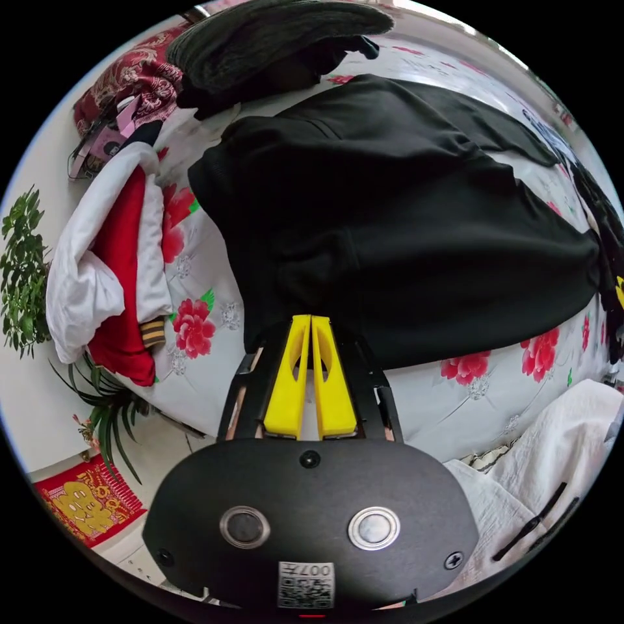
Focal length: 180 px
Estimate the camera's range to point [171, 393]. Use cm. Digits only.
22.9

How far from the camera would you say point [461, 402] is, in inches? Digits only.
6.3

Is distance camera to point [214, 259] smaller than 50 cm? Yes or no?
yes

